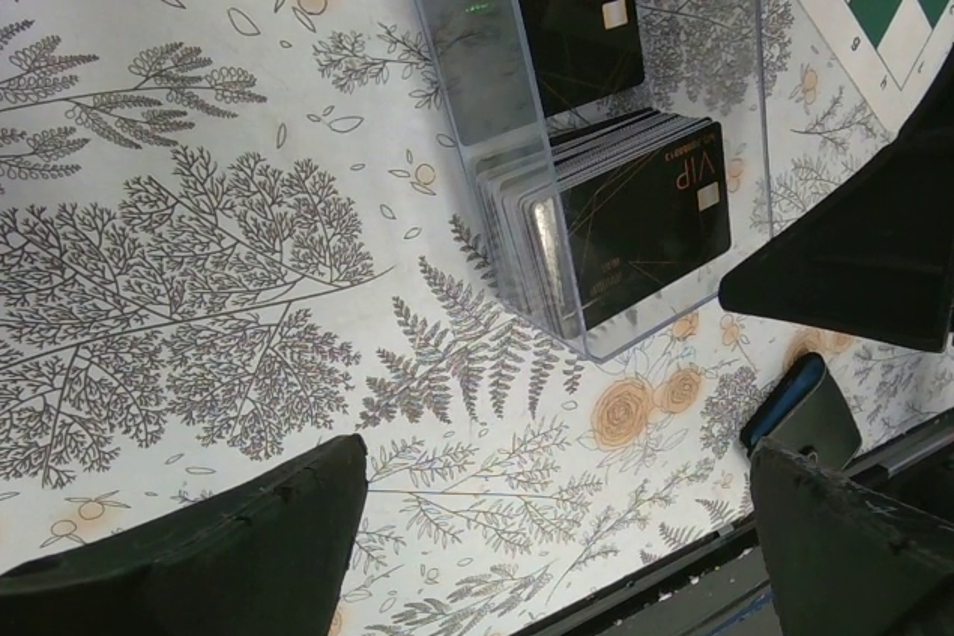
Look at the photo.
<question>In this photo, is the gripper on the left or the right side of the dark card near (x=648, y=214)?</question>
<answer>left</answer>
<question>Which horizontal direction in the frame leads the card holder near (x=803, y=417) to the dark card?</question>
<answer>left</answer>
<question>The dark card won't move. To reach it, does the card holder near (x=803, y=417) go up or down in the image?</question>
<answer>up</answer>
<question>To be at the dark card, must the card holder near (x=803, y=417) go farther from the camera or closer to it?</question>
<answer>closer</answer>
